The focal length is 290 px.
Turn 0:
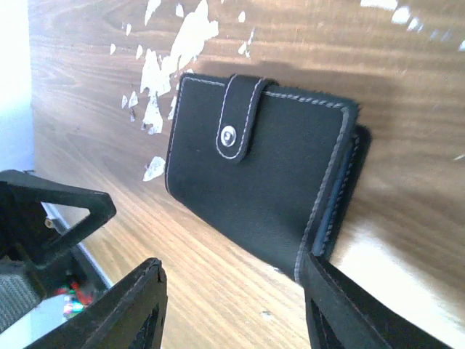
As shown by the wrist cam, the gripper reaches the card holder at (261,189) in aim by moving up.
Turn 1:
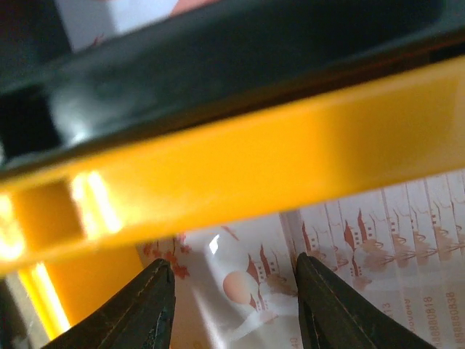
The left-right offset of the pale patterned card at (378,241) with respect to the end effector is 0.047 m right.
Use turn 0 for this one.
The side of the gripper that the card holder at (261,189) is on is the right.
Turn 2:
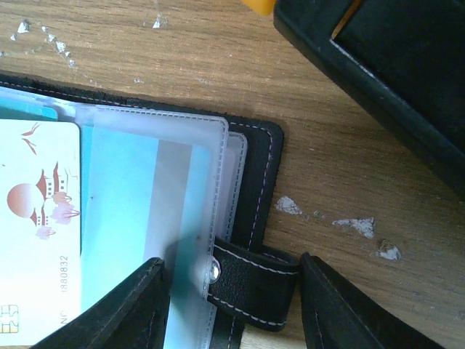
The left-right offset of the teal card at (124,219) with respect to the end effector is 0.039 m left.
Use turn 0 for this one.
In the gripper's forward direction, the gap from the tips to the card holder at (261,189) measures 0.036 m.
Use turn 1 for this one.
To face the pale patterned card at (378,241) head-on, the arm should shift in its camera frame up.
